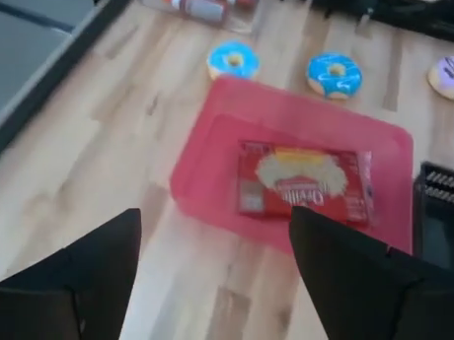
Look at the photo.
Operator: Would a finger opening of 2 inches be too small for the blue-iced donut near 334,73?
Robot: yes
Operator: The red popcorn packet doesn't move. Which direction in the frame, up or down, does the pink bin near 253,112 have to travel to reach it?
Robot: down
Operator: In this photo, with respect to the pink bin near 253,112, does the blue-iced donut appear left or right?
Robot: right
Operator: To be centred horizontally in the shot, must the red popcorn packet move to the right or to the left?
Robot: left
Operator: vertically in the picture, does the blue-iced donut go down or up to reach the red popcorn packet?
Robot: down
